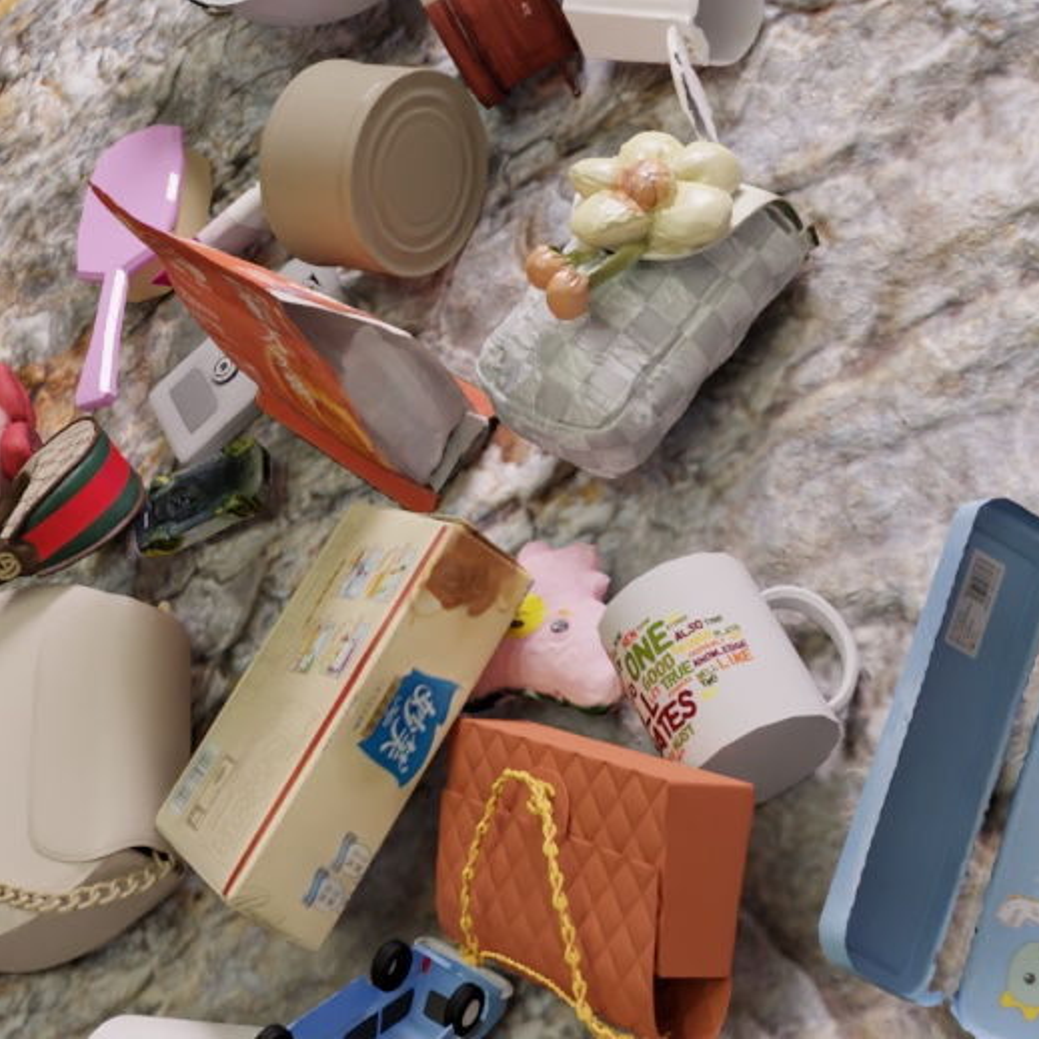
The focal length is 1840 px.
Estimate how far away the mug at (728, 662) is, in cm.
82.7
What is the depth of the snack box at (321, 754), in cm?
92.5
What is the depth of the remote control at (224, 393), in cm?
117.2
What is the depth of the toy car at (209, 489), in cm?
112.1
